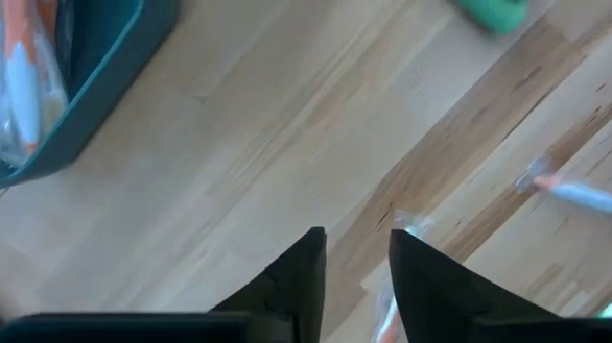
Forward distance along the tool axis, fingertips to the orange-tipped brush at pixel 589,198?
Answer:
~12.7 cm
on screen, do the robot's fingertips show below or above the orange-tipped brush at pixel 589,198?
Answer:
below
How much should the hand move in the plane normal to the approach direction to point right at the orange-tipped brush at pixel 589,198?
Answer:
right by 17.8 cm, down by 3.2 cm
